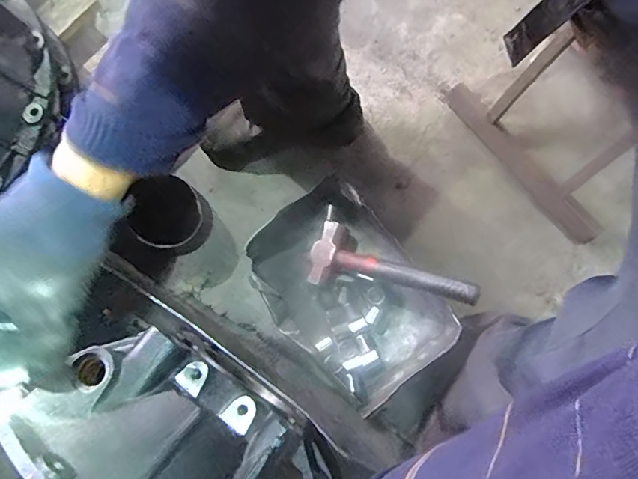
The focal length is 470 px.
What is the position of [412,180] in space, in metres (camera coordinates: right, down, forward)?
(0.148, -0.093, 0.745)

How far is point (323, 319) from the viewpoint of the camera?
2.261ft

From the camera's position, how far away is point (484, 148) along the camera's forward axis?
2.438 feet

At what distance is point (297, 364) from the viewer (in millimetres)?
684

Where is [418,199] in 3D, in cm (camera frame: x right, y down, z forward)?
(15.8, -6.3, 74.3)

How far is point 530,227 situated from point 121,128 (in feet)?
2.06

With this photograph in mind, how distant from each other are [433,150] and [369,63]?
0.623ft

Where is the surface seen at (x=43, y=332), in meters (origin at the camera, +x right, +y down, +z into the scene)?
(-0.159, 0.054, 0.271)

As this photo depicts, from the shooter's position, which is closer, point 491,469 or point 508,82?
point 491,469

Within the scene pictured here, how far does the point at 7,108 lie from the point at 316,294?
45.7 cm

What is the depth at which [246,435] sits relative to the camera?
15.20 inches

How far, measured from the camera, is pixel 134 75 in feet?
0.91

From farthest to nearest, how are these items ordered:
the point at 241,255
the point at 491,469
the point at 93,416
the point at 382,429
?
the point at 241,255
the point at 382,429
the point at 93,416
the point at 491,469

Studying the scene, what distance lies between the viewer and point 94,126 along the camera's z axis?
0.27 m

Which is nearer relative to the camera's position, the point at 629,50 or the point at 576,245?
the point at 629,50

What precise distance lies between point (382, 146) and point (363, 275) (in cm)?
21.7

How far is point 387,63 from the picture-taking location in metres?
0.80

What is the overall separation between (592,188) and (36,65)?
82.7 cm

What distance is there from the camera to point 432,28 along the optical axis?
801 mm

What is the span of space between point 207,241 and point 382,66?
413 millimetres

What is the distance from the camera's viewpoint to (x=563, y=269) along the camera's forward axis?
718 millimetres

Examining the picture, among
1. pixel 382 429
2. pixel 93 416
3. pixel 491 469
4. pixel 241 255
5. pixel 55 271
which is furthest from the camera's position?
pixel 241 255

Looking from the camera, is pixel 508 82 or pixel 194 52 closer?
pixel 194 52
